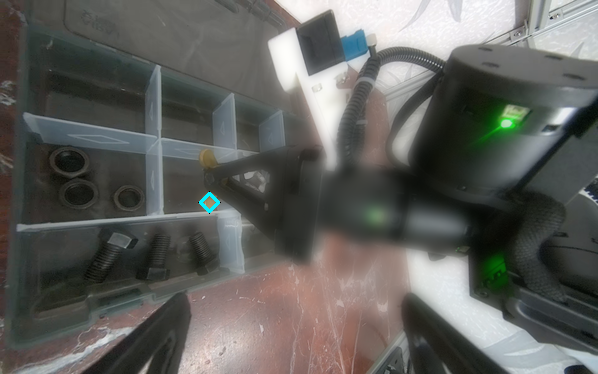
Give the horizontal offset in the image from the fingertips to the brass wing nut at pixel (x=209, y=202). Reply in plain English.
The off-center distance of the brass wing nut at pixel (x=209, y=202) from the gripper centerline is 8.0 centimeters to the left.
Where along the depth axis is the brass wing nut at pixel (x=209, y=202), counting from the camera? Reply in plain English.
The z-distance from the camera to the brass wing nut at pixel (x=209, y=202) is 19.4 centimeters.
